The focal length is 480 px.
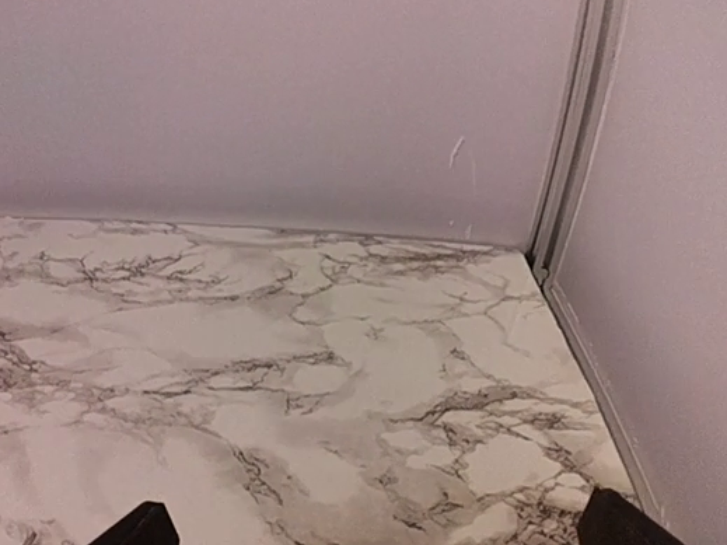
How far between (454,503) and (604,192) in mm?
314

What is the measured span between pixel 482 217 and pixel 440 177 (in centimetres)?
6.4

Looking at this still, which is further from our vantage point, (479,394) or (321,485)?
(479,394)

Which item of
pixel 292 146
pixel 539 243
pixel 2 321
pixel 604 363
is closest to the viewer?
pixel 2 321

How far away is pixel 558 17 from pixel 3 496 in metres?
0.55

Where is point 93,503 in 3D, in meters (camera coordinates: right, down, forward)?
(-0.137, 0.115, 0.197)

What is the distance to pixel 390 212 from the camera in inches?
19.24

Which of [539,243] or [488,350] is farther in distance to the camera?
[539,243]

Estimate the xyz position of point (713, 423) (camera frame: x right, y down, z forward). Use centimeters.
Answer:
(21.1, 9.0, 22.8)

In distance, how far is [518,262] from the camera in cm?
44.7

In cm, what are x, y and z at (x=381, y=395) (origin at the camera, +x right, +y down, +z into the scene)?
(1.1, 7.5, 28.8)

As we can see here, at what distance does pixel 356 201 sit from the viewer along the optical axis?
48.4 centimetres

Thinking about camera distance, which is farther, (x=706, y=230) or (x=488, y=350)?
(x=488, y=350)

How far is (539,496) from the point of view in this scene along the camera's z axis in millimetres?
227

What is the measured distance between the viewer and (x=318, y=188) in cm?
47.7

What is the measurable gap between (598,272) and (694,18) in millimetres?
235

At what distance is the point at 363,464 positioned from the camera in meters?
0.24

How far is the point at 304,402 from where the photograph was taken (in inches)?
10.91

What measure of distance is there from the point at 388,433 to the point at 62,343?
232 mm

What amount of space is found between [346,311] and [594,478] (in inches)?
8.18

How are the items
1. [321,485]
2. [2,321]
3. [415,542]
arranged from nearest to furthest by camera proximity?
[415,542] < [321,485] < [2,321]

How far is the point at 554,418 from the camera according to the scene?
278 millimetres

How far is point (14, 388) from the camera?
0.25m
